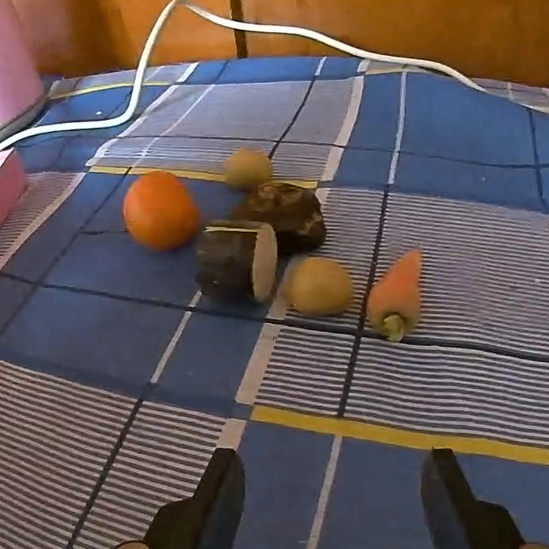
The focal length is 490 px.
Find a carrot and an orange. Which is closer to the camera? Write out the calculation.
Carrot: at (396, 285), depth ≈ 20.2 cm
Orange: at (161, 209), depth ≈ 22.6 cm
Comparison: 20.2 < 22.6
Answer: carrot
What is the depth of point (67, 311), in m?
0.218
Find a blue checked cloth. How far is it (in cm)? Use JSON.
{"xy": [503, 331], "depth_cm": 20.6}
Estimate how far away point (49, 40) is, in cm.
45.3
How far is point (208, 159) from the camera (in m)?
0.307
